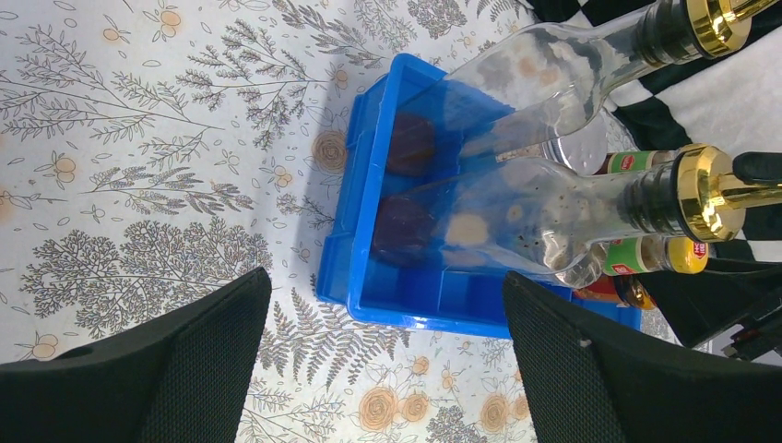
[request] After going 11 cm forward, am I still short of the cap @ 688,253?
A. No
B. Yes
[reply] A.
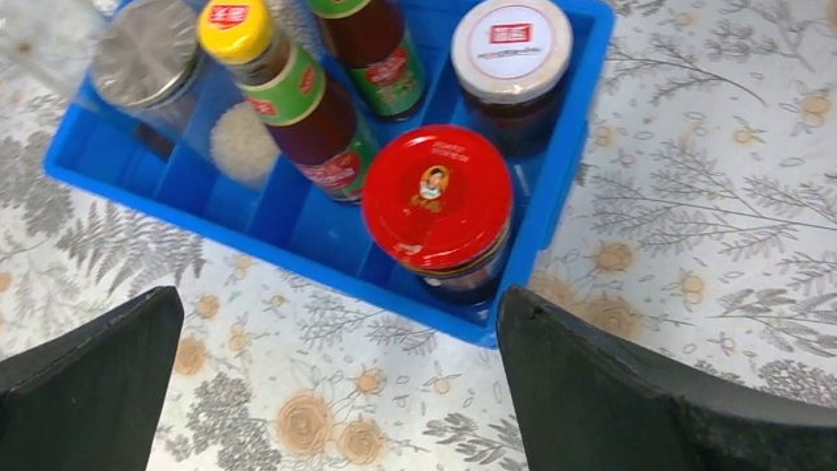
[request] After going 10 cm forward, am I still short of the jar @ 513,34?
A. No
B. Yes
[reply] B.
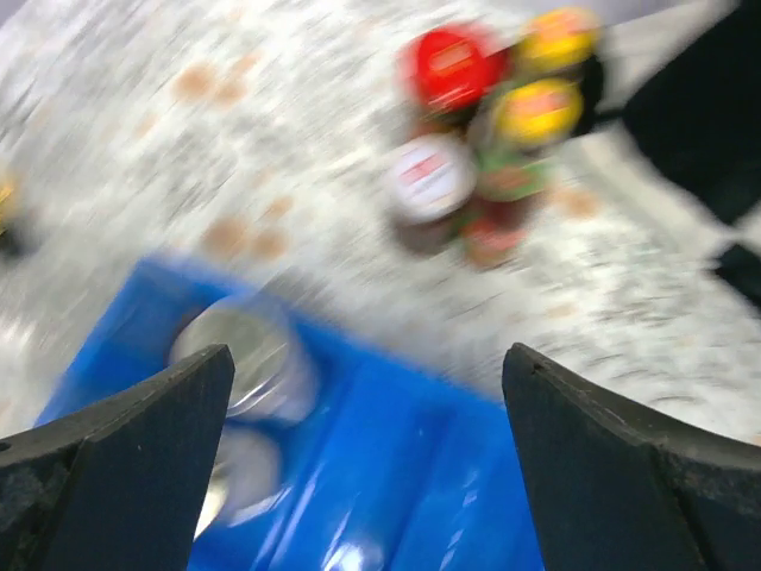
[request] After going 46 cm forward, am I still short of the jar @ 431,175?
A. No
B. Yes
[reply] A.
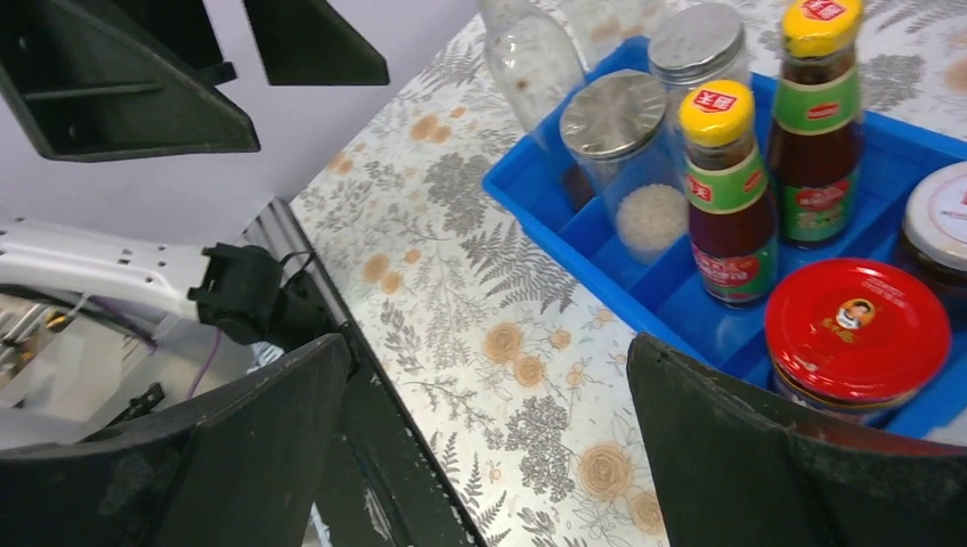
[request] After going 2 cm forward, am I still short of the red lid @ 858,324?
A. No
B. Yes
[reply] B.
